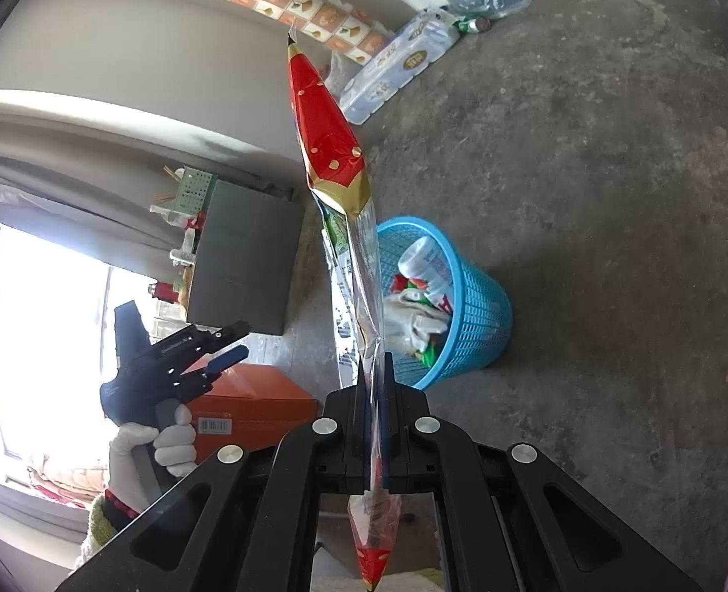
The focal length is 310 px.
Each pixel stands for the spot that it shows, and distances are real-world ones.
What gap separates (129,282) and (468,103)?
7.828 ft

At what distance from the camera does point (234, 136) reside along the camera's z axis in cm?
93.9

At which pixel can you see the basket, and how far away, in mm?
(476,307), 326 mm

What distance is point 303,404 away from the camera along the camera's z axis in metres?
0.871

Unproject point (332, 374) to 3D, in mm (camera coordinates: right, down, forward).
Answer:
(-90, 221, 840)

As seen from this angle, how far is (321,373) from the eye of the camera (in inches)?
34.90

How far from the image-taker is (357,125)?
102.9cm

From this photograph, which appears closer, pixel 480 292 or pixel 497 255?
pixel 480 292

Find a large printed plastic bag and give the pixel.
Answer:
(331,141)

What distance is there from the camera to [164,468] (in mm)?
191

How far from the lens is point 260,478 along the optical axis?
63 millimetres

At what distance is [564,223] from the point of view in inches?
15.80

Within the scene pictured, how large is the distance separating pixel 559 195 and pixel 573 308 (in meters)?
0.190

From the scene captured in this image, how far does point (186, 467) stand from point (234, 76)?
1.266 meters

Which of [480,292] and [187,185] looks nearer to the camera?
[480,292]

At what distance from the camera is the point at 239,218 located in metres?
1.074

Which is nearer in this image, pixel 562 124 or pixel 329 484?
pixel 329 484

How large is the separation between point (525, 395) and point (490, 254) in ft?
0.824

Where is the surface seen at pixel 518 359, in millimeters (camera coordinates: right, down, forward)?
(243, 102, 433)
